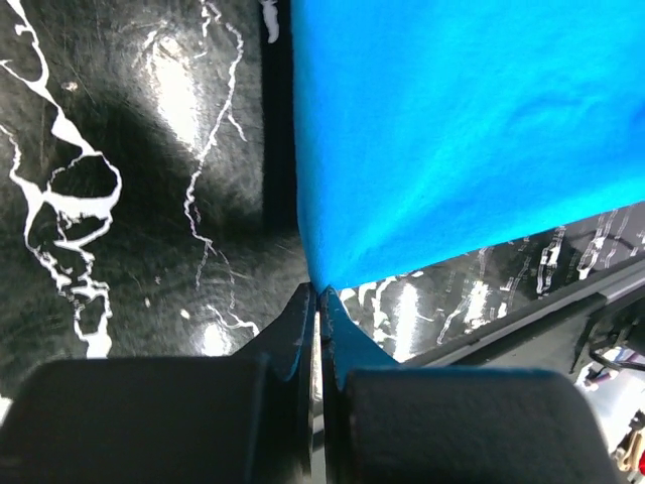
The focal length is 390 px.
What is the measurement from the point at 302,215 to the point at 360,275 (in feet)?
0.113

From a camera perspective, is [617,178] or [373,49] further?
[617,178]

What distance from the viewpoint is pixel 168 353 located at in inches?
5.99

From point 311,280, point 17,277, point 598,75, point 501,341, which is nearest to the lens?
point 17,277

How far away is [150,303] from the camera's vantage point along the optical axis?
0.139 m

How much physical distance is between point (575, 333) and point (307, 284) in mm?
345

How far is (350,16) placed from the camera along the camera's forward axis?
0.406ft

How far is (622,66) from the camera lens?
0.654 ft

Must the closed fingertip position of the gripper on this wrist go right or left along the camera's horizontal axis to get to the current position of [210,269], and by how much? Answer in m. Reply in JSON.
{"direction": "left", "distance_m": 0.040}

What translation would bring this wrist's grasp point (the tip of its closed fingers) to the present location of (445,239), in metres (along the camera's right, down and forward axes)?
(0.054, -0.022, 0.019)

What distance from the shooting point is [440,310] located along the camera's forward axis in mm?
238

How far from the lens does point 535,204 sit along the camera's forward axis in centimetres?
18.9

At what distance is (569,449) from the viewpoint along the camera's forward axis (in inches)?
1.15

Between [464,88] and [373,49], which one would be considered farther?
[464,88]

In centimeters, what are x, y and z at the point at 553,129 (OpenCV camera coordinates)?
(11.1, -5.6, 18.8)

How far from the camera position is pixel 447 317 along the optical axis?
246 millimetres

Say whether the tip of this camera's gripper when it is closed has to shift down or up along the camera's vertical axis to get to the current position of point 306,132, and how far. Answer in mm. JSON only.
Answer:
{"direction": "up", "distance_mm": 58}

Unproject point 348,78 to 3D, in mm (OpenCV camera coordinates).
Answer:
(8, -56, 130)

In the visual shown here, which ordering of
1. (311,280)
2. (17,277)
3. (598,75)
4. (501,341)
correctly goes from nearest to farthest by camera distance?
(17,277)
(311,280)
(598,75)
(501,341)

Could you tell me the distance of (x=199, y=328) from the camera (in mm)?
154

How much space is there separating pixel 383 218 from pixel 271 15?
7.9 cm

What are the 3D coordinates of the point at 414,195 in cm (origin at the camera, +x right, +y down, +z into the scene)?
(3.6, -2.0, 15.8)

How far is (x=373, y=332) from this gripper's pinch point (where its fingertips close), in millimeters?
75

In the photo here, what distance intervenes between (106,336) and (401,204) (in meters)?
0.119

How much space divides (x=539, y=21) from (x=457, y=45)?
4.8 cm

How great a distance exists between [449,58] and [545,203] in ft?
0.300
